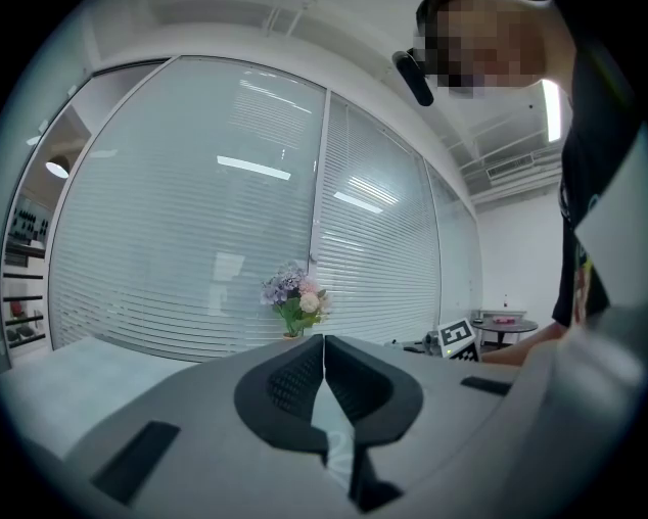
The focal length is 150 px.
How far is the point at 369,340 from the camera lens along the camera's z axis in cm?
65.7

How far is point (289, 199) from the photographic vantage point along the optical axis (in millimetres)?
558

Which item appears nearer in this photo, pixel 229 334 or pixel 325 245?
pixel 229 334

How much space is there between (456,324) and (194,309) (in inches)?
26.46

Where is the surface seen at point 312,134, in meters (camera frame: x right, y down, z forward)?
(-0.058, -0.625, 0.644)

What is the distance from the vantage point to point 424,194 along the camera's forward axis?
1.098 metres

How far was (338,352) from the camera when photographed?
3.63 inches

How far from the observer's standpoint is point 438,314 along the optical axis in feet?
3.298

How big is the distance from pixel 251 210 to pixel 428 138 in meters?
2.364

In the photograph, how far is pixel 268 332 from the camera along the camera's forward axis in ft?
1.566

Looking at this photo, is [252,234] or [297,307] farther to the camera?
[252,234]

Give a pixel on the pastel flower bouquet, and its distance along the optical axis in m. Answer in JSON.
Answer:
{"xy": [295, 301], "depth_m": 0.370}

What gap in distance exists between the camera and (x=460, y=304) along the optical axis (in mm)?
1270

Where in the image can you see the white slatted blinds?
[181,202]

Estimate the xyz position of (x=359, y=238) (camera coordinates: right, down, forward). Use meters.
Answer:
(0.161, -0.096, 0.690)

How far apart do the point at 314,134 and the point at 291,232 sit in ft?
1.790

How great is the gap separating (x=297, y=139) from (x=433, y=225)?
1166mm

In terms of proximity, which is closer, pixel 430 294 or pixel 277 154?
pixel 277 154

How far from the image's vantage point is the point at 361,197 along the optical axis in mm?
730
